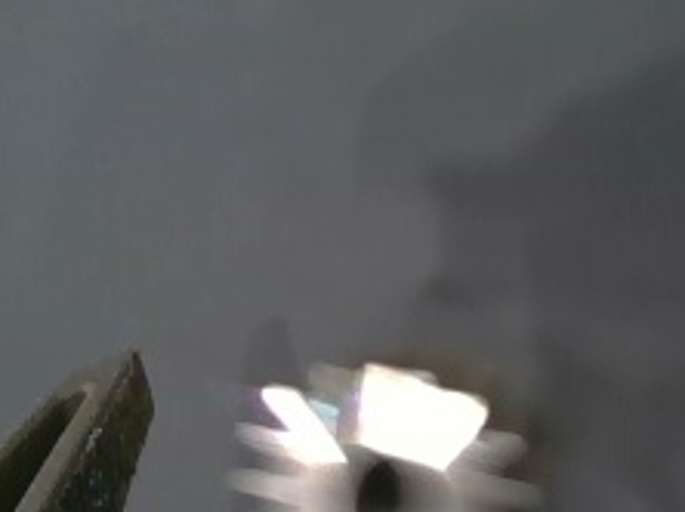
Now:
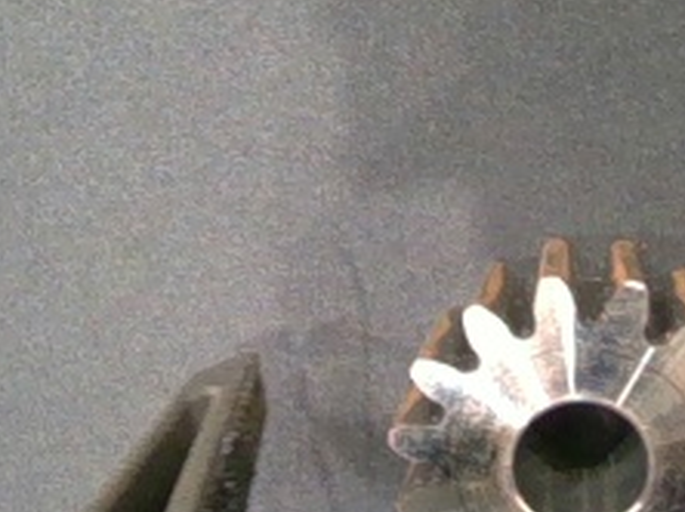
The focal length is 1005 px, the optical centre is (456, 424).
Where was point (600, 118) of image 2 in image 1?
[410, 258]
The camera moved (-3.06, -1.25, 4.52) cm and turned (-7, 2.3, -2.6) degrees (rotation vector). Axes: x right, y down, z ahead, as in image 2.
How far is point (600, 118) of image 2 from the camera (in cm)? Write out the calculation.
Same point in image 1: (410, 258)
Lens distortion: small
With the camera's turn undone = (410, 258) rotated by (7, -2.3, 2.6) degrees = (378, 125)
Shift in x = 378 − 600 = -222 px
Pixels from centre = 378 − 456 = -78 px
Depth = (focal length × move right − pixels from centre × move ahead) ÷ shift = (1005 × (-3.06) − (-78) × 4.52) ÷ (-222) = (-3075.3 − (-352.56)) ÷ (-222) = -2722.74 ÷ (-222) = 12.3 cm
